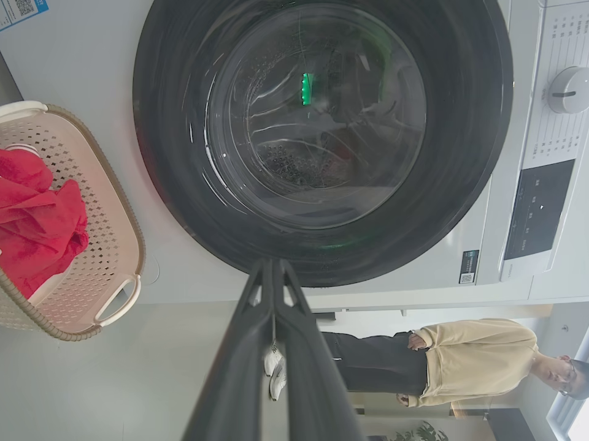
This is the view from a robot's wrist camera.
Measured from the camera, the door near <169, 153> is 17 inches away.
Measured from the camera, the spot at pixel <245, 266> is 19 inches away.
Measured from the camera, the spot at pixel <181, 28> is 15 inches away.
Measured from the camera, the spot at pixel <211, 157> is 18 inches away.
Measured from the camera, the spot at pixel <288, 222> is 20 inches away.
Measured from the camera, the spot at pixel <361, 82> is 17 inches away.
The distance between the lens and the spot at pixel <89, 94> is 17 inches.
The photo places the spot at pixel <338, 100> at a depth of 18 inches.
